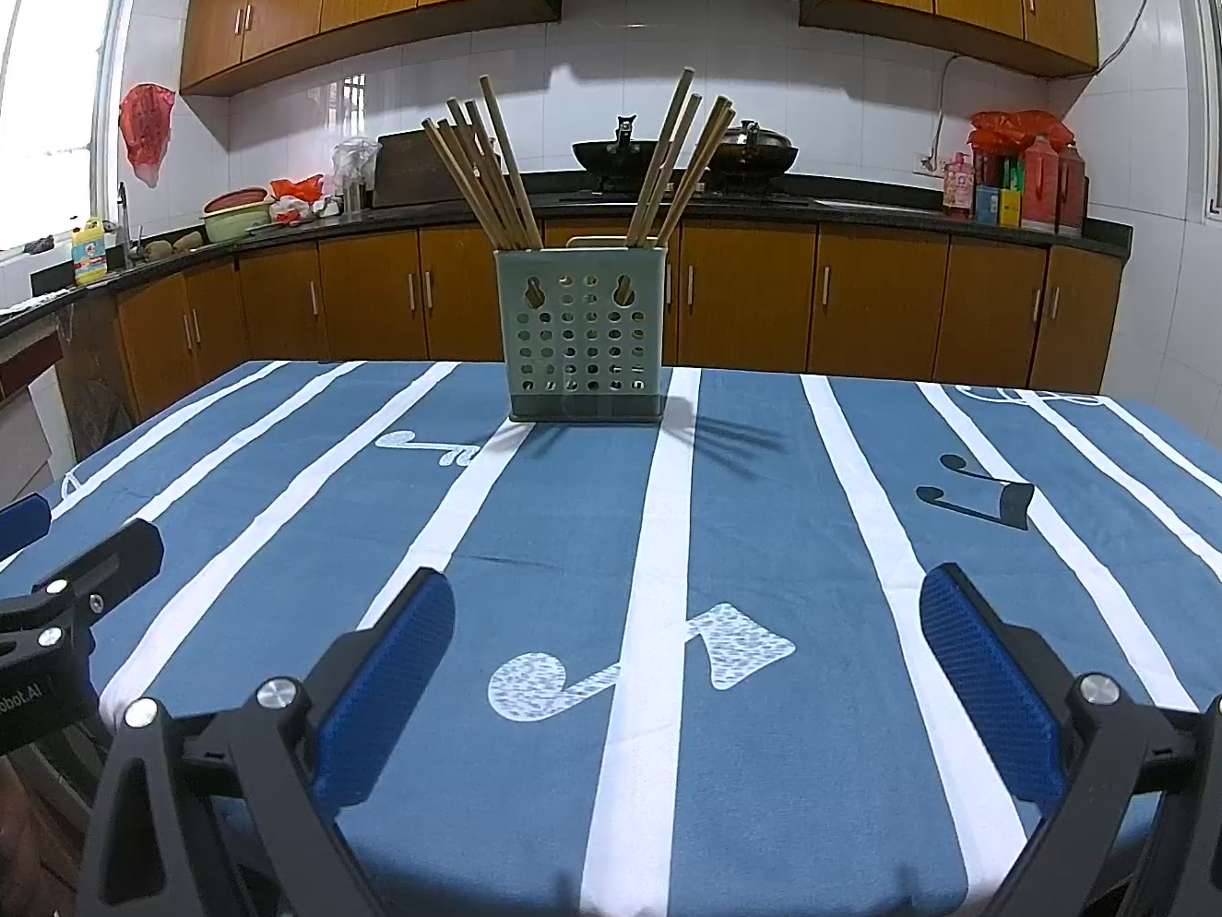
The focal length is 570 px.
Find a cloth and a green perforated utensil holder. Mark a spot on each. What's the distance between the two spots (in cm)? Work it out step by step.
Cloth: at (688, 744), depth: about 19.4 cm
Green perforated utensil holder: at (580, 307), depth: about 42.9 cm
Difference in the image plane: about 22.8 cm
Depth difference = 42.9 - 19.4 = 23.5 cm
Straight-line distance = sqrt(difference in the image plane^2 + depth difference^2) = sqrt(22.8^2 + 23.5^2) = 32.7 cm
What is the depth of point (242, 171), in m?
1.81
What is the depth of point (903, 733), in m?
0.20
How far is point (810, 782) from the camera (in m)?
0.18
